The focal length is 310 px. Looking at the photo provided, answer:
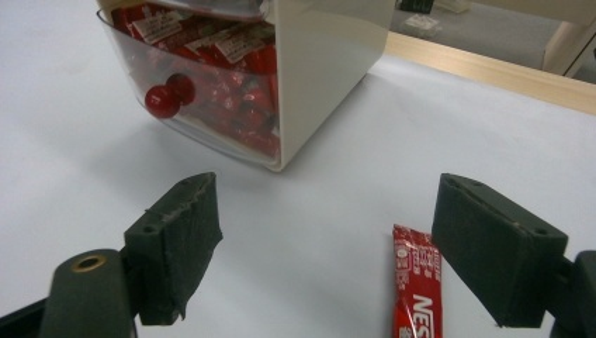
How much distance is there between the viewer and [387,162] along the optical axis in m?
0.208

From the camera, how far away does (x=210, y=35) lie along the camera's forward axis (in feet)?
0.587

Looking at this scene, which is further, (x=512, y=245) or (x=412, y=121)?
(x=412, y=121)

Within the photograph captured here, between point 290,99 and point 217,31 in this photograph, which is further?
point 217,31

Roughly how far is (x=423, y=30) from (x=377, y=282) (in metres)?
1.925

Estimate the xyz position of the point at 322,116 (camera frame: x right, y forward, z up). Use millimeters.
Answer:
(16, 199, 34)

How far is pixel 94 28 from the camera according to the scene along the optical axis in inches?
13.02

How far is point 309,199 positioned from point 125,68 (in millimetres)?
145

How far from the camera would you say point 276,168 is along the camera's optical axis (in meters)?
0.179

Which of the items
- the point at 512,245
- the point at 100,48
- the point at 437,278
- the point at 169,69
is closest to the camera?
the point at 512,245

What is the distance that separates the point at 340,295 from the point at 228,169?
10.5cm

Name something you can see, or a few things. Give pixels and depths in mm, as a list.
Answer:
- red sachet [418,289]: 138 mm

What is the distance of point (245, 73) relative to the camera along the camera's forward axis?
148 mm

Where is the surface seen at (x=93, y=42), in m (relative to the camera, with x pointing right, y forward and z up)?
(-0.210, 0.311, 0.129)

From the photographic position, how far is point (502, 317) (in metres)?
0.070

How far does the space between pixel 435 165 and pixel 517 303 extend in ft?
0.493

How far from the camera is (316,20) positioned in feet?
0.457

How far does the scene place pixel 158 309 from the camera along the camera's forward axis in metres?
0.068
